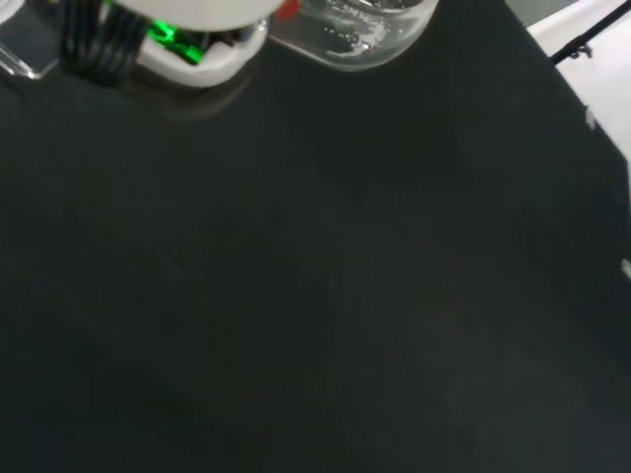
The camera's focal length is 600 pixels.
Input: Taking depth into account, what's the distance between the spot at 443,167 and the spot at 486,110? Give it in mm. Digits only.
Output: 153
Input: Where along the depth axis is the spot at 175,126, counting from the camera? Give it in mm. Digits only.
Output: 400
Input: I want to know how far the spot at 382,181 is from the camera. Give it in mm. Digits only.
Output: 533
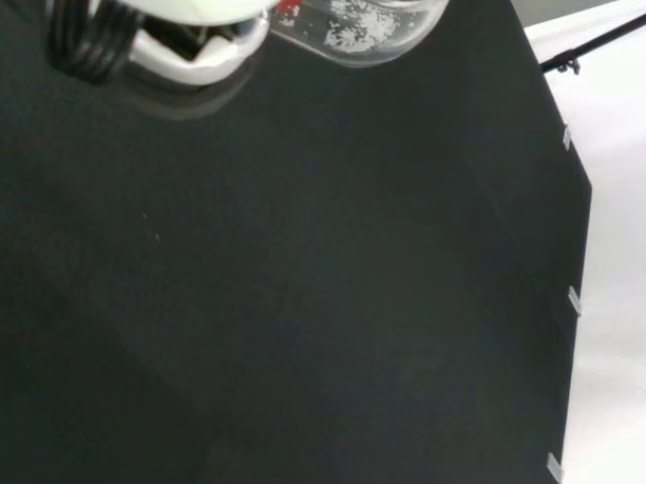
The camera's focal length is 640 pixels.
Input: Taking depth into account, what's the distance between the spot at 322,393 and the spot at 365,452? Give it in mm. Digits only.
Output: 67
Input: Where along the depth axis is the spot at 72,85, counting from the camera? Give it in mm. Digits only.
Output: 337
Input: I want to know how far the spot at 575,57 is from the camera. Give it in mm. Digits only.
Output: 1162
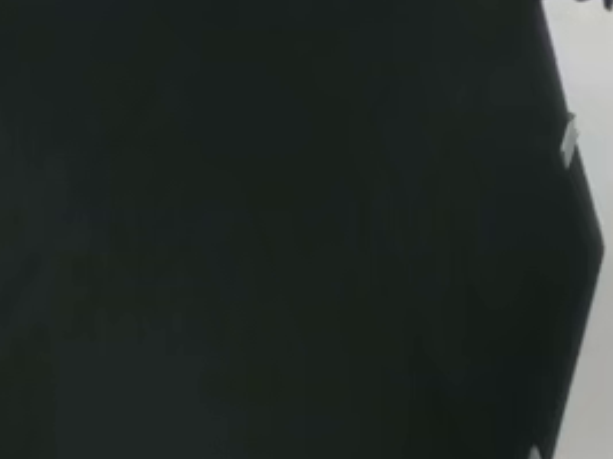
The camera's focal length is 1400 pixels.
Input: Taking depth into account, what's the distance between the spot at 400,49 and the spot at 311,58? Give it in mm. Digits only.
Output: 114
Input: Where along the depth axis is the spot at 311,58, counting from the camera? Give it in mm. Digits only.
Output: 685
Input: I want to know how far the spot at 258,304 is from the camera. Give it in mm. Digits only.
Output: 623
